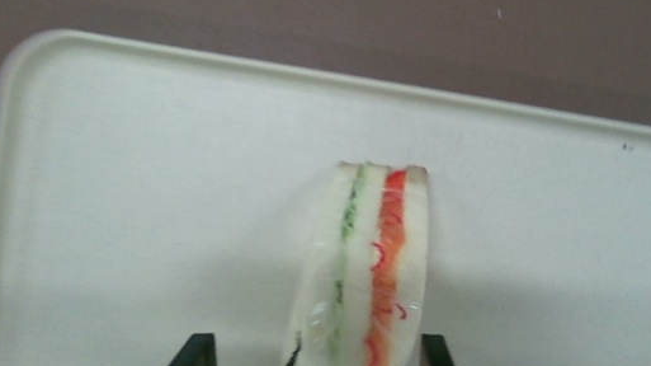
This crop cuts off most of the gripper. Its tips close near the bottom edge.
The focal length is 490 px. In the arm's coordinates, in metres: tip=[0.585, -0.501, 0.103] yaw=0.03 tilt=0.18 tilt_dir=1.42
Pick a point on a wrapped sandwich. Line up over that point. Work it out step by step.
Wrapped sandwich: at (362, 320)
Going straight down, the gripper lands at: (324, 324)
Gap right in the picture ≈ 0.015 m
Gap up in the picture ≈ 0.002 m
Picture right, in the arm's axes = (cos(yaw), sin(yaw)) = (cos(0.03), sin(0.03)) = (1.000, 0.030)
Picture up, in the arm's axes = (-sin(yaw), cos(yaw)) = (-0.030, 1.000)
Move = gap right * picture right + gap up * picture up = 0.015 * (1.000, 0.030) + 0.002 * (-0.030, 1.000) = (0.015, 0.002) m
Goal = tip + move = (0.585, -0.501) + (0.015, 0.002) = (0.600, -0.499) m
Length of the move = sqrt(0.015^2 + 0.002^2) = 0.015 m
Lined up before moving (within 0.02 m)? 0.015 < 0.02, so yes
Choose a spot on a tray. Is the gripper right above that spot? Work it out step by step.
Tray: at (140, 202)
Going straight down, the gripper lands at: (324, 324)
Gap right in the picture ≈ -0.098 m
Gap up in the picture ≈ 0.051 m
Picture right, in the arm's axes = (cos(yaw), sin(yaw)) = (cos(0.03), sin(0.03)) = (1.000, 0.030)
Picture up, in the arm's axes = (-sin(yaw), cos(yaw)) = (-0.030, 1.000)
Move = gap right * picture right + gap up * picture up = -0.098 * (1.000, 0.030) + 0.051 * (-0.030, 1.000) = (-0.100, 0.048) m
Goal = tip + move = (0.585, -0.501) + (-0.100, 0.048) = (0.485, -0.453) m
Length of the move = sqrt((-0.100)^2 + 0.048^2) = 0.111 m
Lined up (within 0.02 m)? 0.111 >= 0.02, so no
